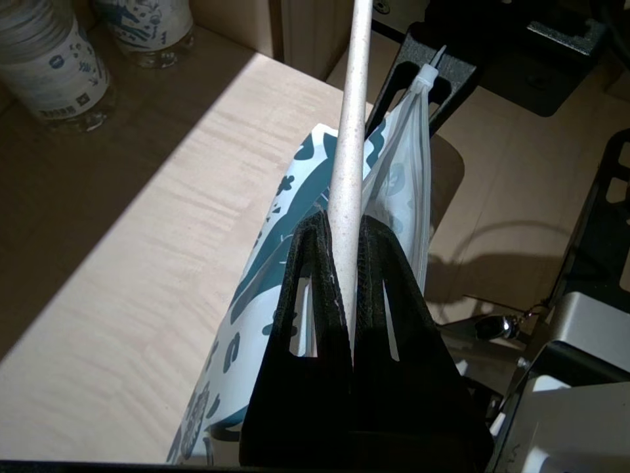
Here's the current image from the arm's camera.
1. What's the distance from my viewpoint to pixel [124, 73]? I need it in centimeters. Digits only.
37
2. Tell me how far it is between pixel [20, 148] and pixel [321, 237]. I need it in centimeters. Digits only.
34
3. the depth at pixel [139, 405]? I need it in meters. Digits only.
0.27
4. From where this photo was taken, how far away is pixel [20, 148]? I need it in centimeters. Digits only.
34
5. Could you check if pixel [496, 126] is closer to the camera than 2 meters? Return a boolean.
true
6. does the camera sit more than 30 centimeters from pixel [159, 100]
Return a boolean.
true
